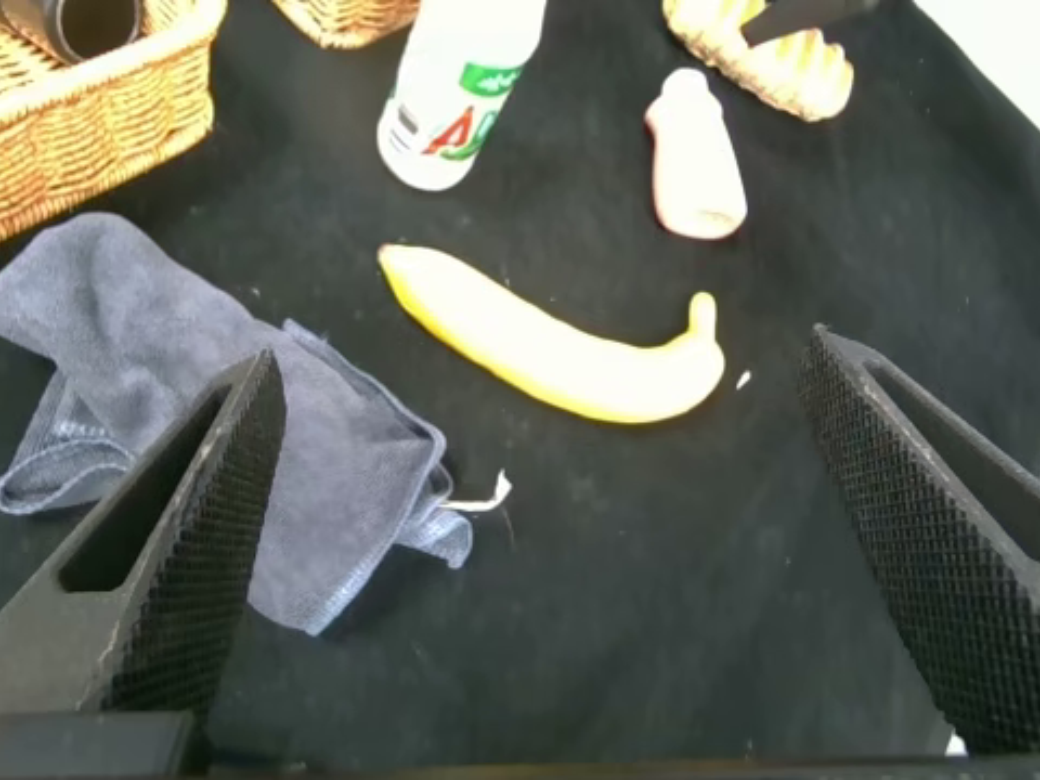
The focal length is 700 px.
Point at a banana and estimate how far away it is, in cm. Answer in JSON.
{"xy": [616, 382], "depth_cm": 32.2}
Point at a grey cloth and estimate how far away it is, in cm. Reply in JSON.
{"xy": [96, 302], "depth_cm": 24.7}
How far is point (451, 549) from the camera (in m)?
0.27
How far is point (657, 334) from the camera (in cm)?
38.2
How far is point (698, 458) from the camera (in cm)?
35.8
